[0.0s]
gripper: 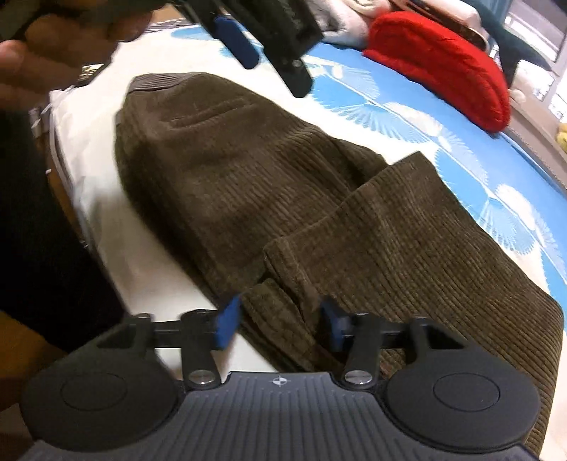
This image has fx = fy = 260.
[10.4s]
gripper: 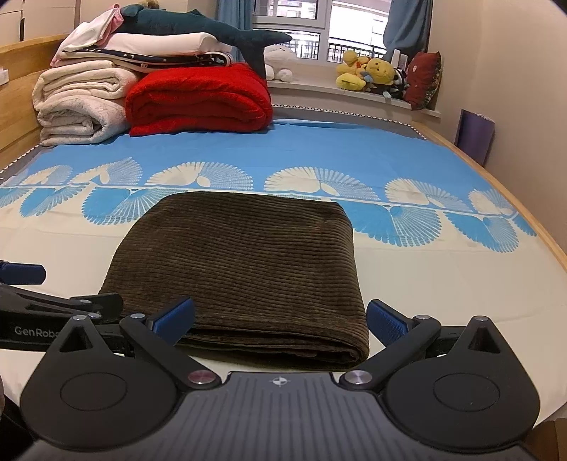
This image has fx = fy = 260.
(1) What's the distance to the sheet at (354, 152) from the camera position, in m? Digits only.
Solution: 0.843
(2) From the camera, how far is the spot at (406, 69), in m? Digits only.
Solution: 1.337
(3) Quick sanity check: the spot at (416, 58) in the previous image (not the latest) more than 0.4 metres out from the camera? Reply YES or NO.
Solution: YES.
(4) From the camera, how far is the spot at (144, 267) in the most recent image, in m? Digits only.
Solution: 0.309
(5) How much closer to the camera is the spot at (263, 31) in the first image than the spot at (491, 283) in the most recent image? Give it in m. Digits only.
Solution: 0.267
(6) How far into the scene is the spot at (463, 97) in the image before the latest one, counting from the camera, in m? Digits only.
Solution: 0.643
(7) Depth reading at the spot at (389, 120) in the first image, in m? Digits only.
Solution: 0.443
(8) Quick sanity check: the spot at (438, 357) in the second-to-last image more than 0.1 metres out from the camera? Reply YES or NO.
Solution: NO.
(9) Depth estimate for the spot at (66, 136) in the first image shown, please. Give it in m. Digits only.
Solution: 0.274
